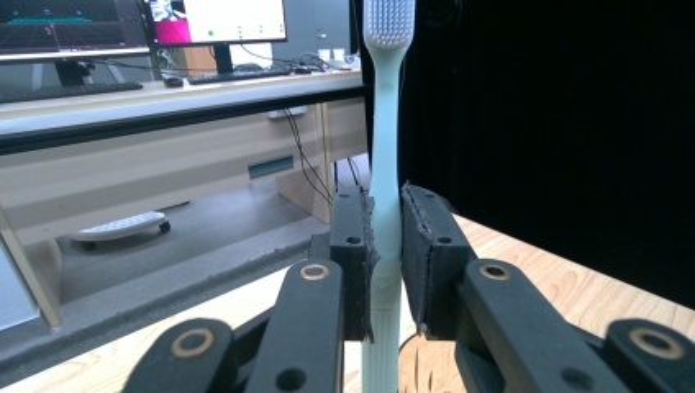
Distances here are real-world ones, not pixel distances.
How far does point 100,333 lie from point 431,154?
4.794ft

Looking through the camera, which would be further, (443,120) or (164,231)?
(164,231)

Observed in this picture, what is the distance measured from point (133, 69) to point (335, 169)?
102.5cm

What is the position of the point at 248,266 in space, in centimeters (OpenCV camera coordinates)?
(-44.2, 30.8, 158.1)

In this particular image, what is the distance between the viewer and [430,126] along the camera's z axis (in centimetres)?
153.7

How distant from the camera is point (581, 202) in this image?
1069mm

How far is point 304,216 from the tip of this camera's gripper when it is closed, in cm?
188.6

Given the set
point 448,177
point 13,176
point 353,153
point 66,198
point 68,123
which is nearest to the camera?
point 68,123

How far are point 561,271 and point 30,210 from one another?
1491 millimetres

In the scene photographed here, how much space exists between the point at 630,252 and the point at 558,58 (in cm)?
59.2

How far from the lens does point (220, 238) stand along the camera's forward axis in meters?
1.811

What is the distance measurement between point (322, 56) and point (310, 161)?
657mm

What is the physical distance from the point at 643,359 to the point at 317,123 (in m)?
1.645

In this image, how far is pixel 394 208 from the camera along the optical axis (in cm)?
9.8

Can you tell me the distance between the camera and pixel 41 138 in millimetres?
874

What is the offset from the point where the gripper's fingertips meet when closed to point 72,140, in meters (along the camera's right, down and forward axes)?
(-0.718, -0.154, 0.795)

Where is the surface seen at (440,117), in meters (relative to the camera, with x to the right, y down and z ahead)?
(0.383, -0.331, 1.476)

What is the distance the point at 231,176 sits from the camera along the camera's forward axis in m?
1.506

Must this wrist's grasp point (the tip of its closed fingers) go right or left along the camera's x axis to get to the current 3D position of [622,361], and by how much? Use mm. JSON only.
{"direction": "right", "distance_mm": 32}

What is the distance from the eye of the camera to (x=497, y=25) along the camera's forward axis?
45.72 inches

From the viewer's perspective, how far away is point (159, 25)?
1.476m

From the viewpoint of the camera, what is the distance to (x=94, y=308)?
136.6 cm

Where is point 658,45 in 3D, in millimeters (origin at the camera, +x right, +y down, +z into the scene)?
(727, -356, 829)

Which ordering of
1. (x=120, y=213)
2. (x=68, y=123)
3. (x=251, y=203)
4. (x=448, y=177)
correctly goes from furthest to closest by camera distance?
(x=251, y=203), (x=448, y=177), (x=120, y=213), (x=68, y=123)

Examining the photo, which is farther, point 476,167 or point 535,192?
point 476,167

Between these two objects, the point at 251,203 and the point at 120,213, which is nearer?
the point at 120,213

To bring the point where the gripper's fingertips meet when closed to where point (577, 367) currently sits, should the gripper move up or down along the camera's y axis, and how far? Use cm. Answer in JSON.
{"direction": "down", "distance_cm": 1.6}
